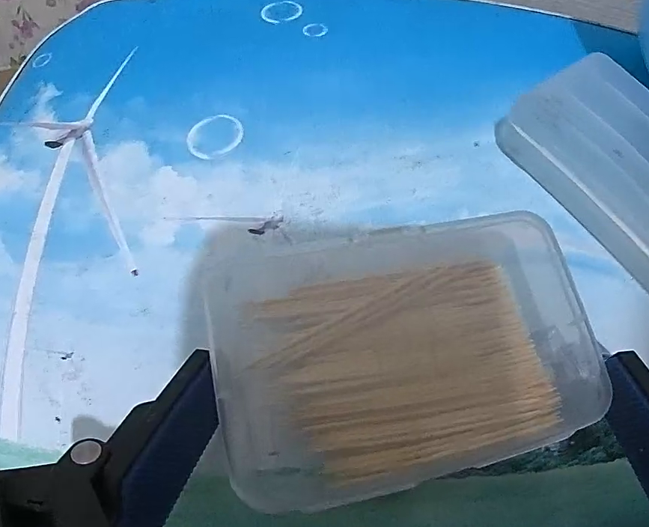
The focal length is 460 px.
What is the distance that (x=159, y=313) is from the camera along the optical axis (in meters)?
0.131

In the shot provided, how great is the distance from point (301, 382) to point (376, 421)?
0.070ft

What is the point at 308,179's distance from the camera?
15.2 cm

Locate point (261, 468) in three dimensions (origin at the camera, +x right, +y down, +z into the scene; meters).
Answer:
(-0.018, 0.053, 0.110)

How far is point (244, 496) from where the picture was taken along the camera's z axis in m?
0.108

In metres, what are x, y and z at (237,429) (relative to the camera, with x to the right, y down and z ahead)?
(-0.024, 0.043, 0.113)

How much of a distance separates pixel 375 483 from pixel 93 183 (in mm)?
135

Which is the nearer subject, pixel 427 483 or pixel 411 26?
pixel 427 483

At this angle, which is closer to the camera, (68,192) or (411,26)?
(68,192)

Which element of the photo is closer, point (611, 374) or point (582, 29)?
point (611, 374)

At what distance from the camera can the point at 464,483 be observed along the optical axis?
0.110m

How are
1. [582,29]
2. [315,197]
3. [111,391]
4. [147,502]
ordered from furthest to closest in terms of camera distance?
[582,29]
[315,197]
[111,391]
[147,502]

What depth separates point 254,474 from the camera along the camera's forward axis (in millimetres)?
110

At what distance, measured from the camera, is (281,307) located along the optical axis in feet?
0.408

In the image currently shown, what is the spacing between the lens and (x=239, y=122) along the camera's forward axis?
0.533 feet

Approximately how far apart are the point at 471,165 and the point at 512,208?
0.022 meters

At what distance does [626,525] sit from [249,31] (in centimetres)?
23.8

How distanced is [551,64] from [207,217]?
16.9 cm

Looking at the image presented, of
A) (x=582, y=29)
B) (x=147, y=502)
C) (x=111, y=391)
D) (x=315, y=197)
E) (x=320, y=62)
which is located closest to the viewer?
(x=147, y=502)

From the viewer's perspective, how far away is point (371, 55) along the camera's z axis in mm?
180

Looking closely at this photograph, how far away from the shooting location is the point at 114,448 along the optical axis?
0.077 meters

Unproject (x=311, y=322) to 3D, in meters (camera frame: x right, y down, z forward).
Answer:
(-0.004, 0.016, 0.122)
